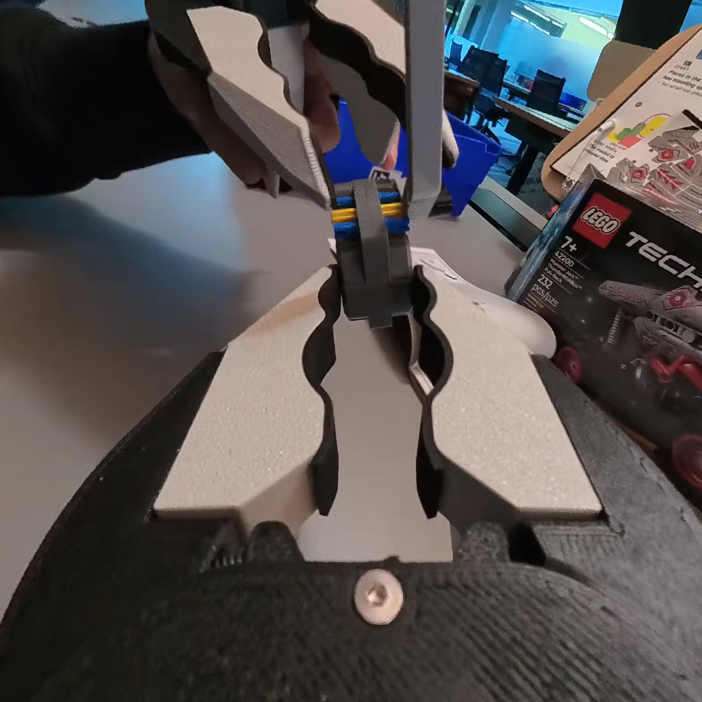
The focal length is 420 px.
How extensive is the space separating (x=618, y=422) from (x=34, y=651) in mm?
331

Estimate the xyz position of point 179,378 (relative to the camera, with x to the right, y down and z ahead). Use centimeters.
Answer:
(-8.7, 1.2, 22.6)

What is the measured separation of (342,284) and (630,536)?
0.094 meters

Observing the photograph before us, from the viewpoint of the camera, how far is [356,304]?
13.2cm

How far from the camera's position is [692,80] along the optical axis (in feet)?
1.212

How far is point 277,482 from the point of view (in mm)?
70

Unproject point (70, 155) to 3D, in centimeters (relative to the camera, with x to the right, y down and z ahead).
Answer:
(-17.1, -12.3, 25.5)

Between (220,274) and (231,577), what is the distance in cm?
27.0

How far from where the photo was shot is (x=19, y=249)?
0.260 m

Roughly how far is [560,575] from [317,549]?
14.1 centimetres

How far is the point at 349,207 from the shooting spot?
13.0 cm

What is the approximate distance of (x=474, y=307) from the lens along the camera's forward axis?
0.107 m

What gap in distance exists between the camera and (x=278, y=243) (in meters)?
0.357

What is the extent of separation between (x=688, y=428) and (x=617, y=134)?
1.082 ft

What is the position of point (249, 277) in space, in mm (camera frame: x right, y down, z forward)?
(-73, -58, 308)

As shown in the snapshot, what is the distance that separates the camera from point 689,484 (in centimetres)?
26.4

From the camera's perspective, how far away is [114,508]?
0.068 meters

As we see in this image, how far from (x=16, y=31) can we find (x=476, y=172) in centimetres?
44.3
